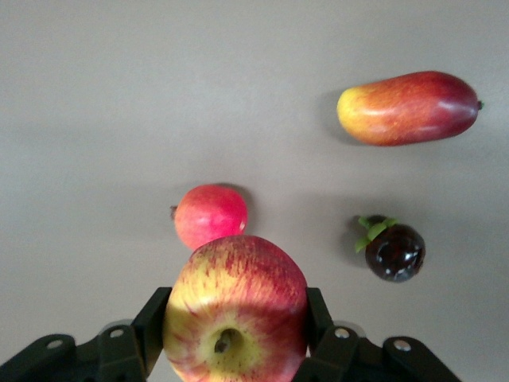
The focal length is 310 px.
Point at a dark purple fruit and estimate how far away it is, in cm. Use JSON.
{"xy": [394, 251], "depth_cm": 30.4}
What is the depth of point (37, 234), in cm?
44.3
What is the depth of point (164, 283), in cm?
42.1
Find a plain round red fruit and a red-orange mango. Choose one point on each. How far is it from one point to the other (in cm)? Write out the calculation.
Plain round red fruit: at (211, 216), depth: about 31.6 cm
Red-orange mango: at (408, 108), depth: about 26.7 cm
Offset in the image plane: about 20.3 cm
Depth offset = 31.6 - 26.7 = 4.9 cm
Distance = sqrt(offset in the image plane^2 + depth offset^2) = sqrt(20.3^2 + 4.9^2) = 20.9 cm
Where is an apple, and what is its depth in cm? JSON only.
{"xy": [236, 310], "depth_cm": 12.4}
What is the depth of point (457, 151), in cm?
31.7
